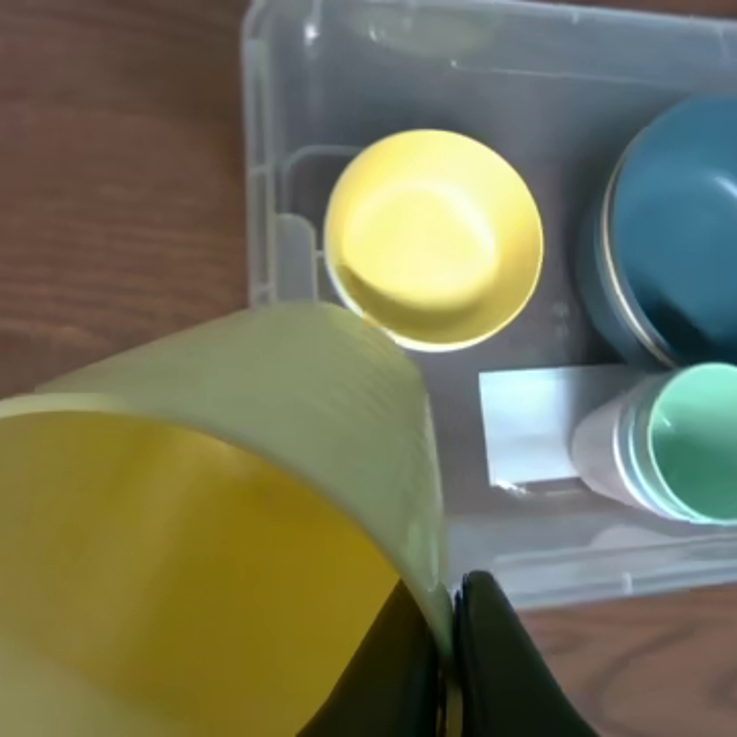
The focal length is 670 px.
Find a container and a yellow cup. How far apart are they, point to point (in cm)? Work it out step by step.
Container: pixel (539, 78), depth ~ 36.4 cm
Yellow cup: pixel (435, 222), depth ~ 40.3 cm
Difference in the image plane ~ 9.1 cm
Depth difference = 40.3 - 36.4 = 3.9 cm
Straight-line distance = sqrt(difference in the image plane**2 + depth difference**2) = sqrt(9.1**2 + 3.9**2) = 9.9 cm
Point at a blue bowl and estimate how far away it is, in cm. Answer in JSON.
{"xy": [725, 265], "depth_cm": 42.7}
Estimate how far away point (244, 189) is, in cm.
40.7
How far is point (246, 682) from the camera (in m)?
0.125
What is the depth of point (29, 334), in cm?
37.2
